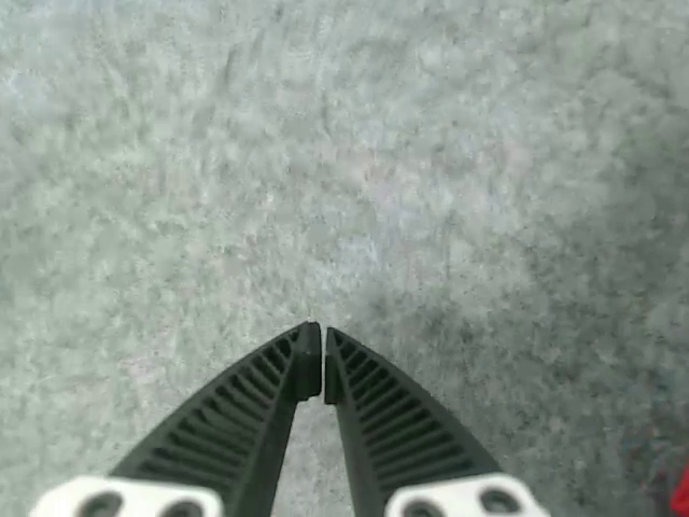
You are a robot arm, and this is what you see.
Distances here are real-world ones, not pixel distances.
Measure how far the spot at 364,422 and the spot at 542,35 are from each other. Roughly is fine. About 14 cm.
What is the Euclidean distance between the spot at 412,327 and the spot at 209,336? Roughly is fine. About 6 cm.
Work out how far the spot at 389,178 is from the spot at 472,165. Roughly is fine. About 3 cm.
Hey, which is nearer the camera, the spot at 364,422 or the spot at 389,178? The spot at 364,422.
